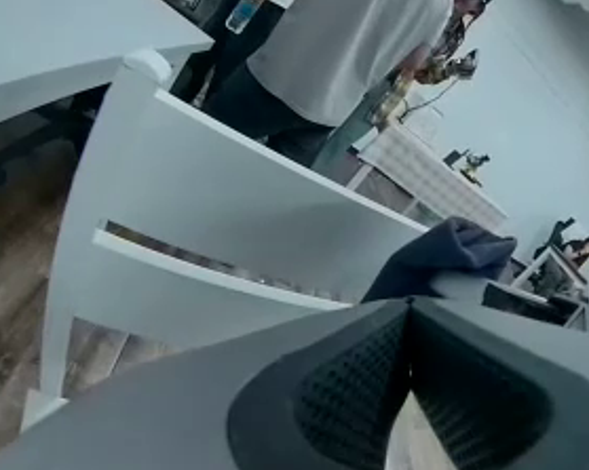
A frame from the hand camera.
Is pixel 427,201 farther from the camera than pixel 262,116?
yes
the depth at pixel 545,15? Round it. Say it as you would aloud.
two hundred one centimetres
Along the viewing direction, how far away is pixel 193,72? Round it. Say it as you would aloud.
one hundred fifty-six centimetres
From the camera, how far is pixel 410,121? Round it. Say it as you would aloud.
one hundred sixty-one centimetres
Where along the depth axis is pixel 564,112, counting from the camera? Round it. Say it as you would aloud.
two hundred fifty-five centimetres
Camera distance of pixel 497,32? Round it. Say it as you would aloud.
two hundred twenty-three centimetres
How distant is pixel 564,112 from pixel 497,32? Round it. Say it as you would aloud.
one hundred thirty-six centimetres
